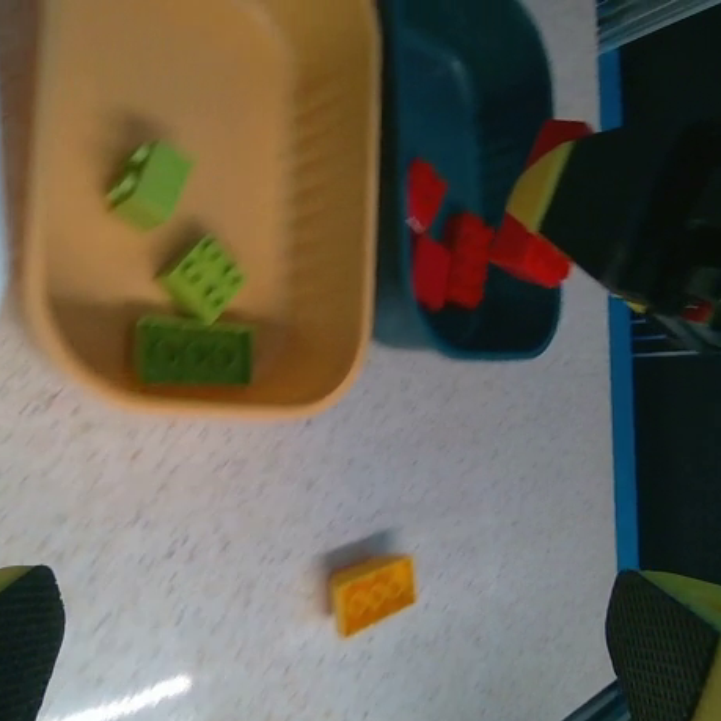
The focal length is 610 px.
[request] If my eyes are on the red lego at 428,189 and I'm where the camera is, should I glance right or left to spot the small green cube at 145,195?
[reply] left
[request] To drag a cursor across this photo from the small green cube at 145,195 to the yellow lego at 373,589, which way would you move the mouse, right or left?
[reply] right
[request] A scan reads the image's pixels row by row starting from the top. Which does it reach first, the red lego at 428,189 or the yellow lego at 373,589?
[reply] the red lego
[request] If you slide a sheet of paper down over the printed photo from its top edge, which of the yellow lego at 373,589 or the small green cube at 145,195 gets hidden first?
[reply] the small green cube
